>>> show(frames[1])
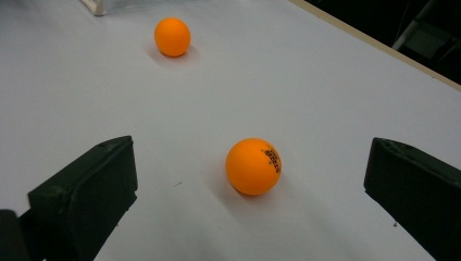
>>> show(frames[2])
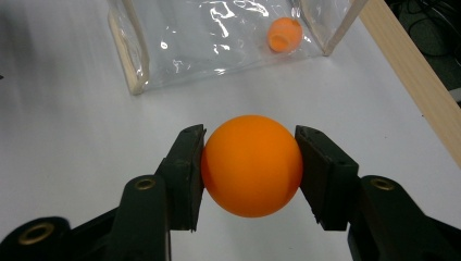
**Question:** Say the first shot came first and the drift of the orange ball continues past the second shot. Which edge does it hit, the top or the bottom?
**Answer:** The top

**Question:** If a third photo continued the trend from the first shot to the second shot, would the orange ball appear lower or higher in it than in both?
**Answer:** Higher

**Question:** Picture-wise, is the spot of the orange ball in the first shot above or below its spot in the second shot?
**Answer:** Below

